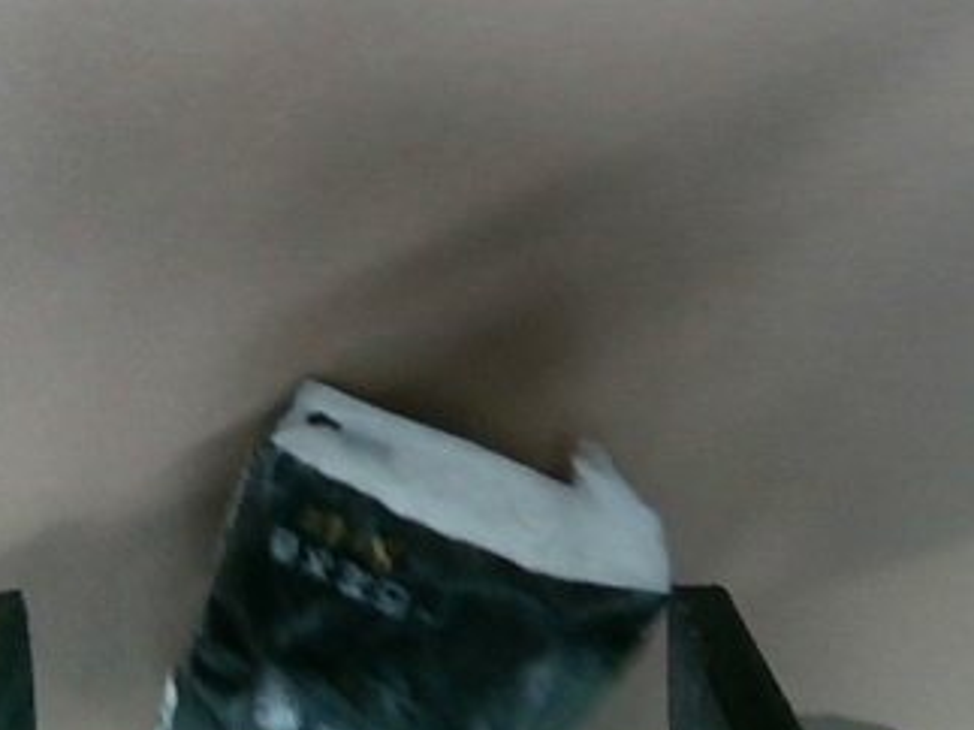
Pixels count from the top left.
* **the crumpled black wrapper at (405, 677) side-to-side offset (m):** 0.008 to the right
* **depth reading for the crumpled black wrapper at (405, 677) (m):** 0.144
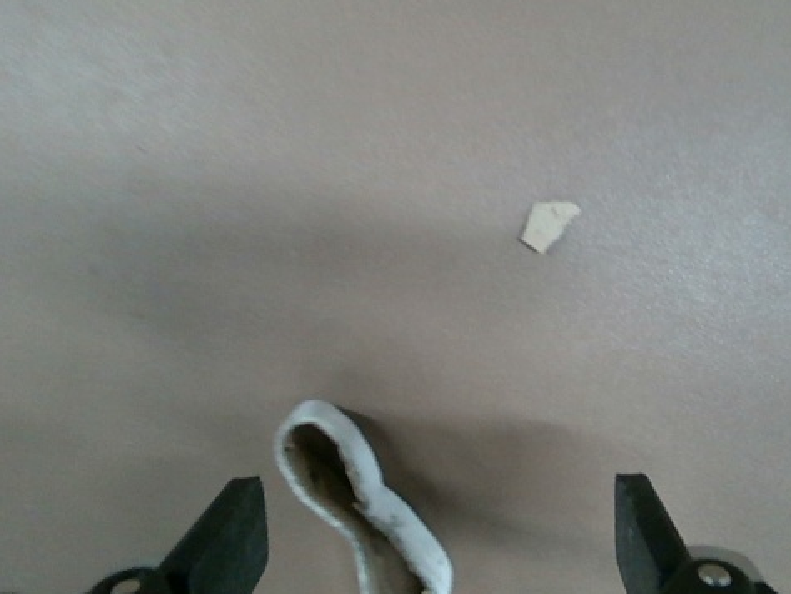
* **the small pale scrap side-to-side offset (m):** 0.029 to the right
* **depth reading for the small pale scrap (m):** 0.185
